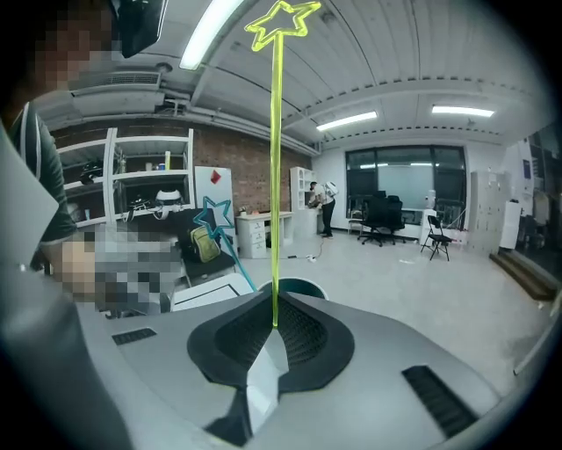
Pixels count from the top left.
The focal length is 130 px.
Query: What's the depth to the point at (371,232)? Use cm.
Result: 282.1 centimetres.
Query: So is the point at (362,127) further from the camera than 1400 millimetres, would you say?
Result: Yep.
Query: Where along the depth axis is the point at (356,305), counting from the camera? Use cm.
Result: 113.2 centimetres.
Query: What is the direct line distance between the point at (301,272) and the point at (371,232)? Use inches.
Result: 86.0 inches.
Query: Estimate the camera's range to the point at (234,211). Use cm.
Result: 264.8 centimetres.
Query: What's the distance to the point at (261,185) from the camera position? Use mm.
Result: 3061 millimetres.
